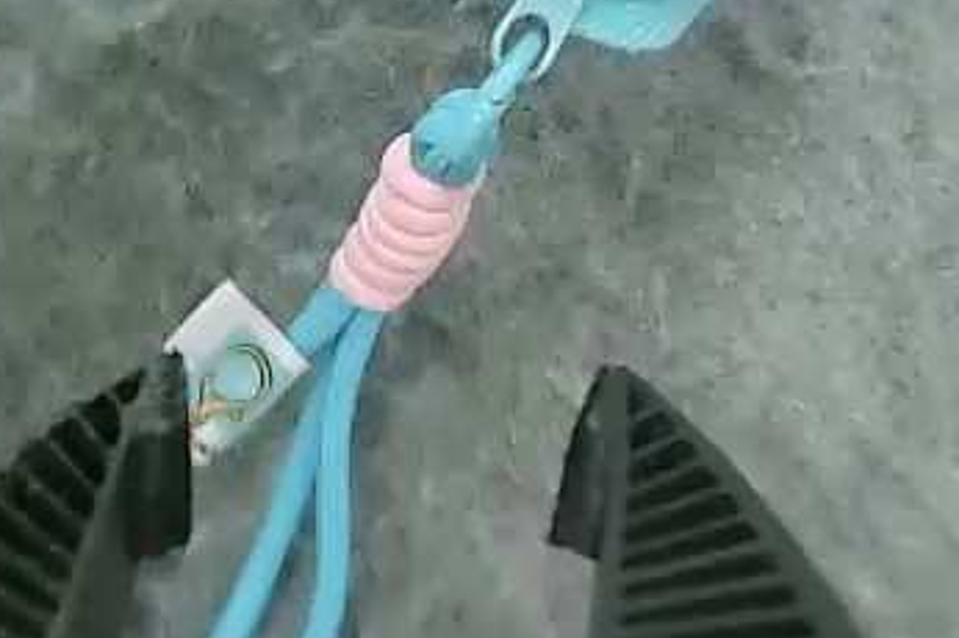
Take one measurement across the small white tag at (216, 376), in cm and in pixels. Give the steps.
Actual span ≈ 2.2 cm
Endpoints: (174, 334), (258, 418)
Span in pixels = sqrt((258 - 174)^2 + (418 - 334)^2) = 119 px
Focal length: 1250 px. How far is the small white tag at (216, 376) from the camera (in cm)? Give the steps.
Distance = focal length * actual span / span in pixels = 1250 * 2.2 / 119 = 23.1 cm
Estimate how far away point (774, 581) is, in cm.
9.9
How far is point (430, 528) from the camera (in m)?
0.226
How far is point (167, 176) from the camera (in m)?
0.239
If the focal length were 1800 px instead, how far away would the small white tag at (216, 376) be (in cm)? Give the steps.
Distance = focal length * actual span / span in pixels = 1800 * 2.2 / 119 = 33.3 cm
